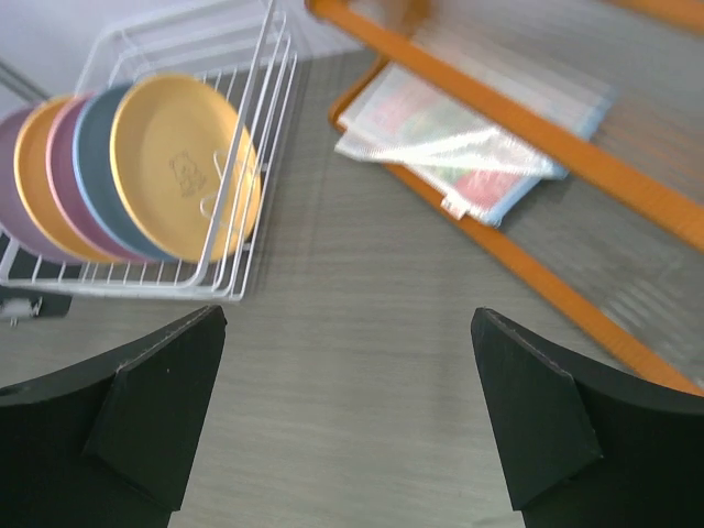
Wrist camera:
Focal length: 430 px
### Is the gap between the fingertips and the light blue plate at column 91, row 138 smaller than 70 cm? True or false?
true

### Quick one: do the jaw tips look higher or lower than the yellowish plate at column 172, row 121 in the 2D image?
lower

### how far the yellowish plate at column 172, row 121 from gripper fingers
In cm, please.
38.9 cm

